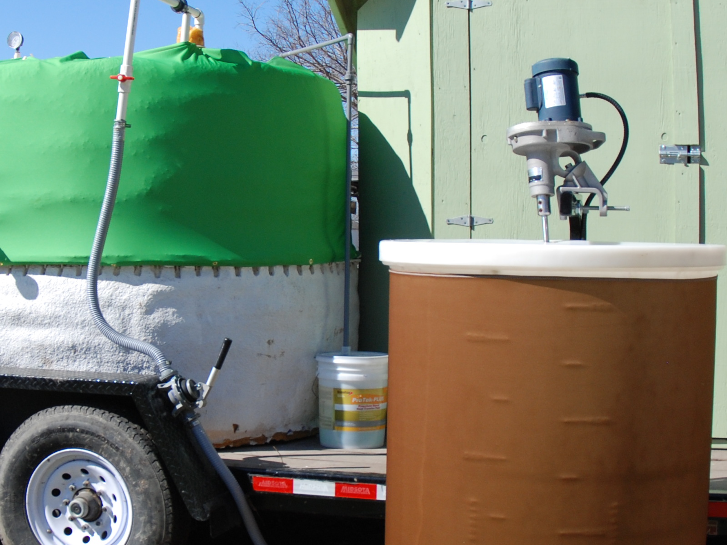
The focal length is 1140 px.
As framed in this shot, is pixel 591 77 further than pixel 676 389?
Yes

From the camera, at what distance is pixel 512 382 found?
11.6 ft

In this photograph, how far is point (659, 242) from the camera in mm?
5455

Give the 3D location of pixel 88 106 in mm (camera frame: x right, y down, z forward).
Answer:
(-1314, -792, 5356)

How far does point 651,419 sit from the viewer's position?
362 cm

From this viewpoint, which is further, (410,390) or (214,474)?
(214,474)

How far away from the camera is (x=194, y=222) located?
544cm

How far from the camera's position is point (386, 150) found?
6.48m

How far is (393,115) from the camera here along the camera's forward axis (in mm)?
6467

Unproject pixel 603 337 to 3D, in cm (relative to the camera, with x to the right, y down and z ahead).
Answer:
(72, 20, 354)

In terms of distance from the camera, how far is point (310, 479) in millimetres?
4989

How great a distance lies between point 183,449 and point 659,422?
2103mm

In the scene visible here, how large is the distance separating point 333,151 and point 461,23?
0.94 meters

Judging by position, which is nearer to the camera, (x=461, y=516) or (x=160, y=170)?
(x=461, y=516)

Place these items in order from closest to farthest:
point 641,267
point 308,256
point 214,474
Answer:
point 641,267, point 214,474, point 308,256

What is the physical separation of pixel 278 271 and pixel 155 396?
3.76 feet

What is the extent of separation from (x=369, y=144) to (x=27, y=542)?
295 cm

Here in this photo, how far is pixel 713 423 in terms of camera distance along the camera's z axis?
5.97m

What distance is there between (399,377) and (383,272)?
107 inches

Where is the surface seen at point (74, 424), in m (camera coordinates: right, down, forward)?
(-1.29, 0.68, 4.96)

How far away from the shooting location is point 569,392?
11.6 ft

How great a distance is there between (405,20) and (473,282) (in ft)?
10.6

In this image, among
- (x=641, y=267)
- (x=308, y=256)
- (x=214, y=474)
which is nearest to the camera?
(x=641, y=267)
